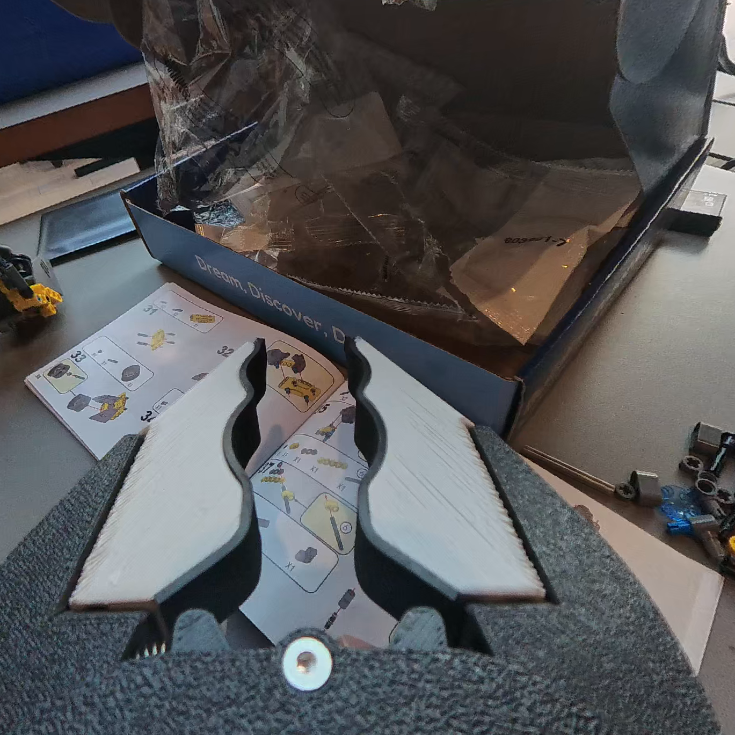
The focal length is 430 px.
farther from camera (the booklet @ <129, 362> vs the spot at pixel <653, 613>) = the booklet @ <129, 362>
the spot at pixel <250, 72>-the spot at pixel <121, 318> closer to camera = the spot at pixel <250, 72>
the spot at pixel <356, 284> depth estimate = 27.8 cm
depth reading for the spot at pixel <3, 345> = 30.1 cm
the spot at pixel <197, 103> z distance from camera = 26.3 cm
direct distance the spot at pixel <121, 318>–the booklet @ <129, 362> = 5.6 cm
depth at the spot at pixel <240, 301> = 30.1 cm
